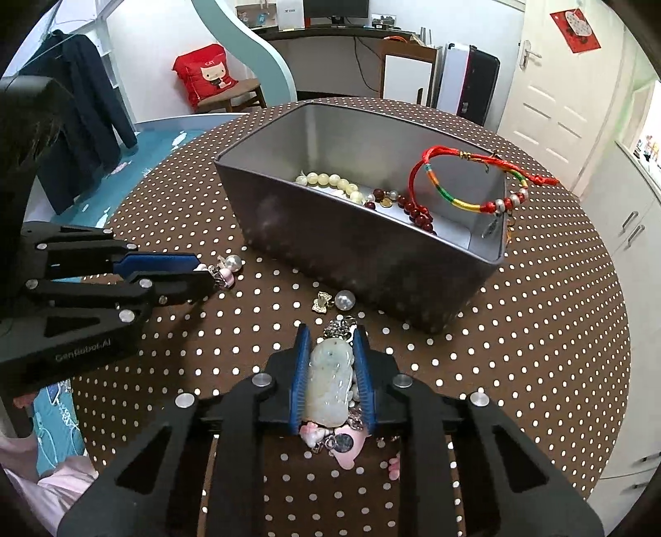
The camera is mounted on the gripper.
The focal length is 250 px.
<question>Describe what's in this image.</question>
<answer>A gripper is closed around a pale pendant on a bead bracelet or charm over a brown polka-dot tablecloth, with a grey bin of bracelets behind it and another gripper at the left.</answer>
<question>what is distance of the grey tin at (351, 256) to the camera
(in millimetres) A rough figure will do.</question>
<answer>120 mm</answer>
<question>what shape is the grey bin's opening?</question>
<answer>It's rectangular.</answer>
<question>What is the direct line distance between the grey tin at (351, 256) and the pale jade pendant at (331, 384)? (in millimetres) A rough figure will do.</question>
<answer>61 mm</answer>
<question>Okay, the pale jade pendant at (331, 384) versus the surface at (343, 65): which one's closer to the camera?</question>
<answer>The pale jade pendant at (331, 384)</answer>
